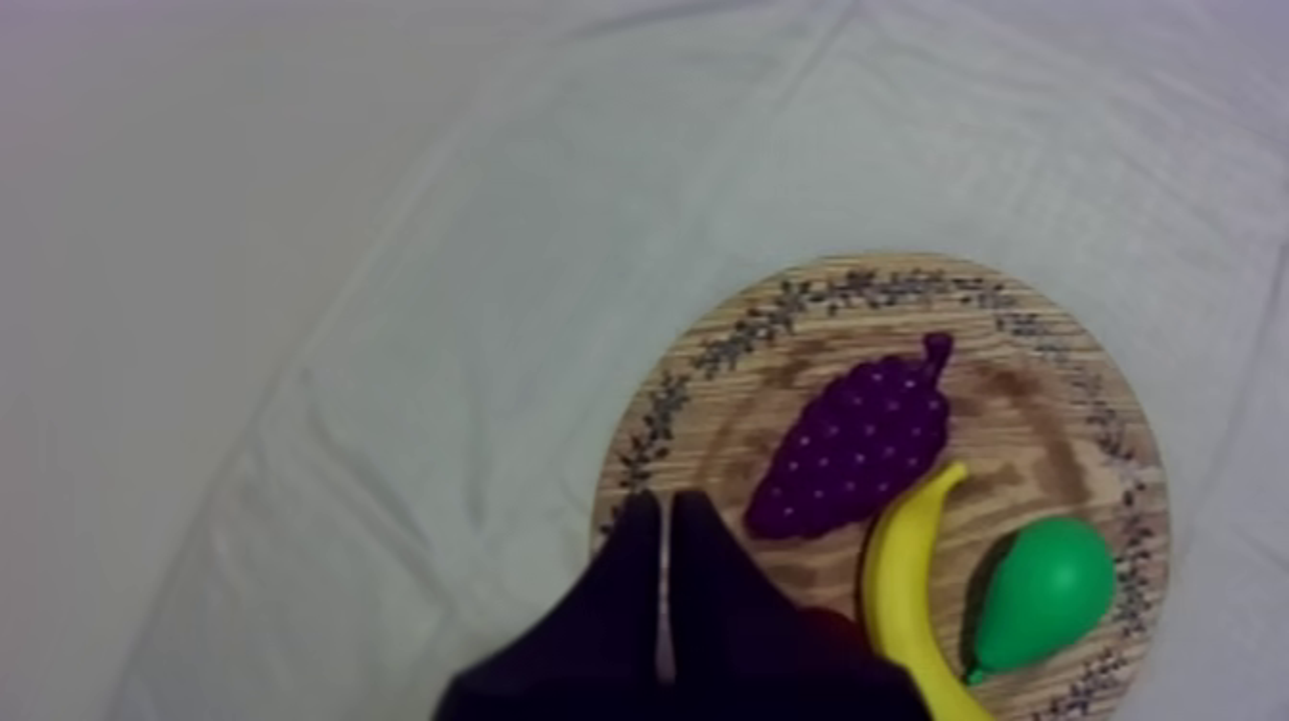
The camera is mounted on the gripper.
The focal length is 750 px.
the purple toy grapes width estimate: 63 mm
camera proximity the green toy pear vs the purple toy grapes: the green toy pear
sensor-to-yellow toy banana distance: 346 mm
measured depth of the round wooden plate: 371 mm
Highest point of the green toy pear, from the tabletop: 62 mm
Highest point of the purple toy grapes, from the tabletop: 52 mm
